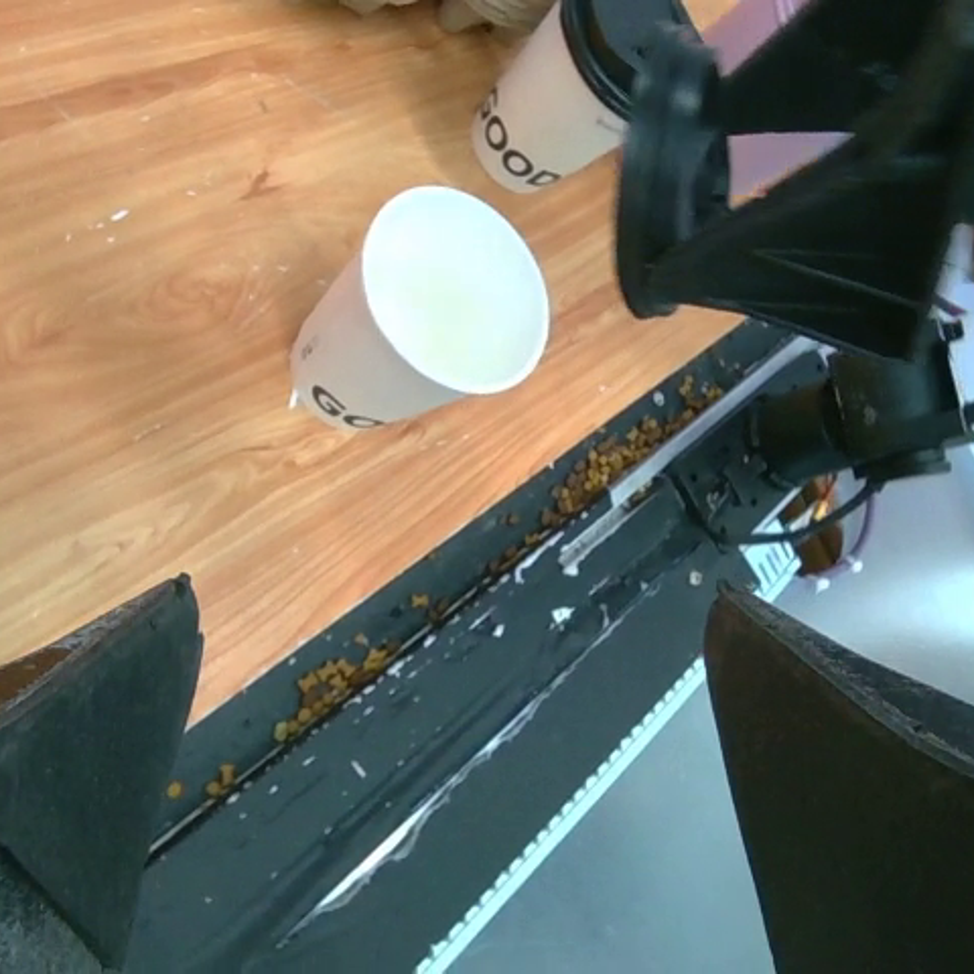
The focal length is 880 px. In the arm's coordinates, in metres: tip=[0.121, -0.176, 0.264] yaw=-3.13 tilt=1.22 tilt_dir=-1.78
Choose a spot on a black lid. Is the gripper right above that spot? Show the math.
Black lid: at (607, 55)
Going straight down, the gripper lands at: (128, 674)
Gap right in the image ≈ 0.169 m
Gap up in the image ≈ 0.298 m
Image right, in the arm's axes = (cos(yaw), sin(yaw)) = (cos(-3.13), sin(-3.13)) = (-1.000, -0.012)
Image up, in the arm's axes = (-sin(yaw), cos(yaw)) = (0.012, -1.000)
Move = gap right × image right + gap up × image up = 0.169 × (-1.000, -0.012) + 0.298 × (0.012, -1.000) = (-0.165, -0.300) m
New position = tip + move = (0.121, -0.176) + (-0.165, -0.300) = (-0.044, -0.476) m
Length of the move = √((-0.165)² + (-0.300)²) = 0.342 m
Lined up (within 0.02 m)? 0.342 ≥ 0.02, so no
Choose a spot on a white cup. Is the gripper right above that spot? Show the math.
White cup: at (429, 323)
Going straight down, the gripper lands at: (128, 674)
Gap right in the image ≈ 0.079 m
Gap up in the image ≈ 0.134 m
Image right, in the arm's axes = (cos(yaw), sin(yaw)) = (cos(-3.13), sin(-3.13)) = (-1.000, -0.012)
Image up, in the arm's axes = (-sin(yaw), cos(yaw)) = (0.012, -1.000)
Move = gap right × image right + gap up × image up = 0.079 × (-1.000, -0.012) + 0.134 × (0.012, -1.000) = (-0.077, -0.135) m
New position = tip + move = (0.121, -0.176) + (-0.077, -0.135) = (0.044, -0.311) m
Length of the move = √((-0.077)² + (-0.135)²) = 0.155 m
Lined up (within 0.02 m)? 0.155 ≥ 0.02, so no
